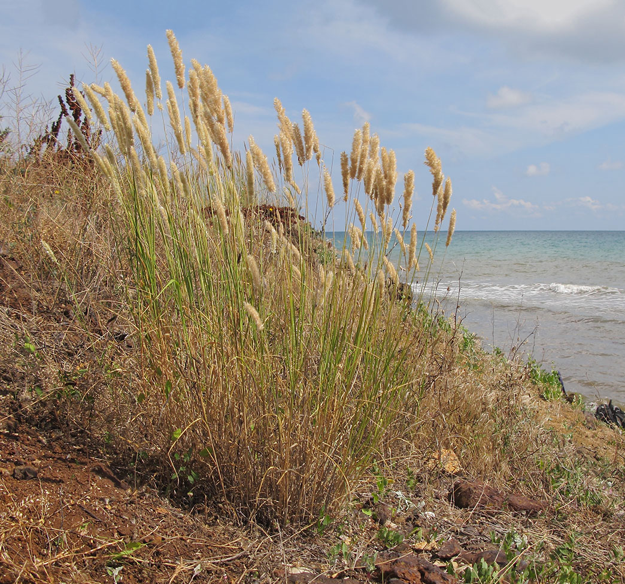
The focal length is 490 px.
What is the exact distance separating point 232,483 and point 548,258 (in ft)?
87.9

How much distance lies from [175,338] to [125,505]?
2.33 feet

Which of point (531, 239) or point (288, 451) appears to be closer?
point (288, 451)

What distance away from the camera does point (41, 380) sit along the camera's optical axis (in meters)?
2.55

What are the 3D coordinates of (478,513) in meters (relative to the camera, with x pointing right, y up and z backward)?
(0.87, -1.16, -2.60)

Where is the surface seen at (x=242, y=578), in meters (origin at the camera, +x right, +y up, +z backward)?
(-0.26, -1.06, -1.84)

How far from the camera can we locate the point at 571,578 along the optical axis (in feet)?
6.73

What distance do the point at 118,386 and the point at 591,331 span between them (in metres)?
8.69

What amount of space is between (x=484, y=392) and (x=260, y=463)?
221 centimetres

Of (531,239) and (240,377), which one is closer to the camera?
(240,377)

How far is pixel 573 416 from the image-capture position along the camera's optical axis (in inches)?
192

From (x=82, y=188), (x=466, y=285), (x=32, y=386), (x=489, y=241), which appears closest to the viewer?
(x=32, y=386)

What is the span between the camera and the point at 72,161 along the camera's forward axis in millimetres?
6137

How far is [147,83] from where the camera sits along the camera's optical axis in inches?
94.5

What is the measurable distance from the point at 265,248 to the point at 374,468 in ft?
4.59

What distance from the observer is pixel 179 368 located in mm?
2143

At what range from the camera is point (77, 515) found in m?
1.88

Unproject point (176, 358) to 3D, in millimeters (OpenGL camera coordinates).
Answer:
(-588, -290, -2146)

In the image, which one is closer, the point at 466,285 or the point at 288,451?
the point at 288,451

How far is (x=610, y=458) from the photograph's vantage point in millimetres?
3879

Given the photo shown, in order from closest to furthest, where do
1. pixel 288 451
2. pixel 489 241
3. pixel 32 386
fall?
pixel 288 451, pixel 32 386, pixel 489 241

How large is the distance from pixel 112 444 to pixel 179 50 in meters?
1.89

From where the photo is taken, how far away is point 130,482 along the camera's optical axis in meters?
2.21
